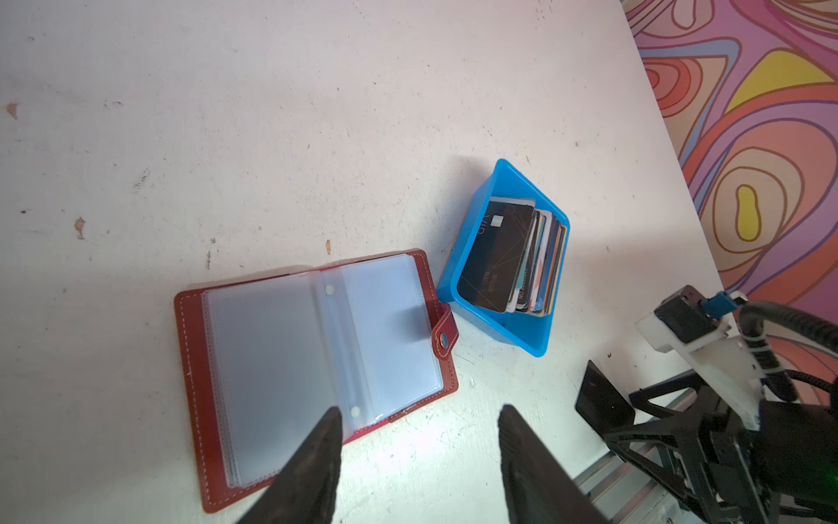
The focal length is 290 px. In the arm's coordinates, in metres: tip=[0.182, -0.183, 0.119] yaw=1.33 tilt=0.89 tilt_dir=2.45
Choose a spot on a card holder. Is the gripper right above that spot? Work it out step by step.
Card holder: at (365, 326)
Where the gripper would land: (338, 394)
Offset right in the picture ≈ 0.015 m
Offset up in the picture ≈ 0.040 m
Picture right, in the arm's axes = (cos(yaw), sin(yaw)) = (cos(1.33), sin(1.33)) = (0.238, 0.971)
Picture up, in the arm's axes = (-sin(yaw), cos(yaw)) = (-0.971, 0.238)
Move = offset right × picture right + offset up × picture up = 0.015 × (0.238, 0.971) + 0.040 × (-0.971, 0.238) = (-0.035, 0.024) m
New position = tip + move = (0.182, -0.183) + (-0.035, 0.024) = (0.147, -0.159) m
Distance to move = √((-0.035)² + 0.024²) = 0.042 m
Lined up (within 0.02 m)? 0.042 ≥ 0.02, so no
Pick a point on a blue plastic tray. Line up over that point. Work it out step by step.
Blue plastic tray: at (522, 330)
Where the gripper would land: (338, 394)
Offset right in the picture ≈ 0.133 m
Offset up in the picture ≈ 0.039 m
Picture right, in the arm's axes = (cos(yaw), sin(yaw)) = (cos(1.33), sin(1.33)) = (0.238, 0.971)
Picture up, in the arm's axes = (-sin(yaw), cos(yaw)) = (-0.971, 0.238)
Move = offset right × picture right + offset up × picture up = 0.133 × (0.238, 0.971) + 0.039 × (-0.971, 0.238) = (-0.006, 0.138) m
New position = tip + move = (0.182, -0.183) + (-0.006, 0.138) = (0.176, -0.045) m
Distance to move = √((-0.006)² + 0.138²) = 0.138 m
Already lined up (within 0.02 m)? 0.138 ≥ 0.02, so no
